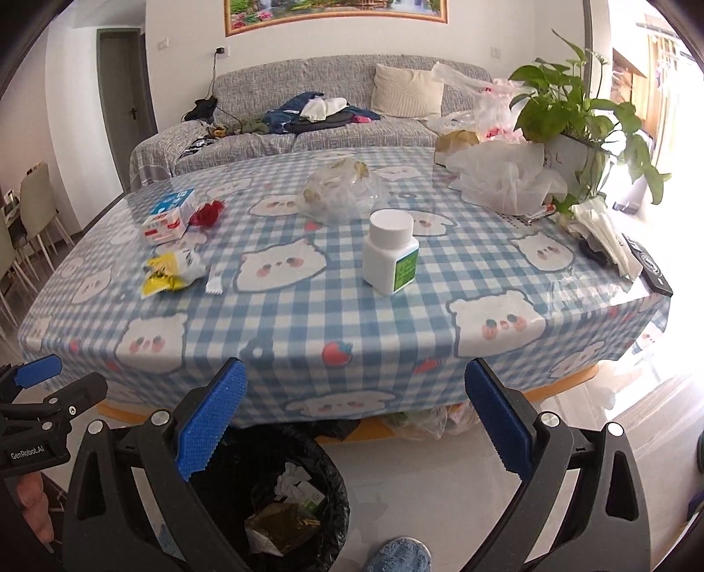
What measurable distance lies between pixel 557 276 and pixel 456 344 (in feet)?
0.58

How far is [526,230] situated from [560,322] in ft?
0.56

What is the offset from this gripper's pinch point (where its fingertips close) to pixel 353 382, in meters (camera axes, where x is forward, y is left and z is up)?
(0.104, 0.005, -0.049)

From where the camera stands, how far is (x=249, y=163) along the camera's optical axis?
1.979 ft

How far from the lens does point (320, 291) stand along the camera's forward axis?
10.05 inches

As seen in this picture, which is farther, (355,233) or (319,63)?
(319,63)

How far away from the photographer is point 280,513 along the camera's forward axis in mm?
352

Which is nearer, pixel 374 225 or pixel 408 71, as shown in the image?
pixel 374 225

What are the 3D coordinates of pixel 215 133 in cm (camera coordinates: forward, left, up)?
(126.6, 85.4, 91.6)

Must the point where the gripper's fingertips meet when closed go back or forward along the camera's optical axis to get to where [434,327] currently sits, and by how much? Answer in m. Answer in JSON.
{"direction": "forward", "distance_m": 0.091}

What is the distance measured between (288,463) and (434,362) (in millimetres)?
439

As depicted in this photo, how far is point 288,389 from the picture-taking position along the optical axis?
0.768ft

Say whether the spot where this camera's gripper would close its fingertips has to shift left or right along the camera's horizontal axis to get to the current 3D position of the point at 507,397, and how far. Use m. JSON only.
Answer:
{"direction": "right", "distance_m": 0.049}

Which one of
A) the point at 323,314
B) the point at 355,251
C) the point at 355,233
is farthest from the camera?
the point at 355,233

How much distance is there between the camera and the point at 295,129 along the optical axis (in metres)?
1.11

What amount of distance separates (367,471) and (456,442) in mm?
218

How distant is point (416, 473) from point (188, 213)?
68.0 cm

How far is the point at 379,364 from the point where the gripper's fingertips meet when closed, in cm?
9.2

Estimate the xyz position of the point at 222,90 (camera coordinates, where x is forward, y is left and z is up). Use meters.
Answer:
(1.270, 0.899, 1.292)

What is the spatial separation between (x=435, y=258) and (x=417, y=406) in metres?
0.18

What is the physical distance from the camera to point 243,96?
130.4 cm

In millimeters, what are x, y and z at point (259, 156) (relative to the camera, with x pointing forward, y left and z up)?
(1045, 438, 574)

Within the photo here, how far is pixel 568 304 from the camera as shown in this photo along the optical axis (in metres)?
0.23

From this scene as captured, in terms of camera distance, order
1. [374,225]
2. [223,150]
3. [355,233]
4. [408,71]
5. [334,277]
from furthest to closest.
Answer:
[408,71] > [223,150] > [355,233] > [334,277] > [374,225]

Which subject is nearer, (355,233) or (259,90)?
(355,233)

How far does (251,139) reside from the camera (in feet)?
3.48

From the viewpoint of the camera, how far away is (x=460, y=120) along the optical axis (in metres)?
0.51
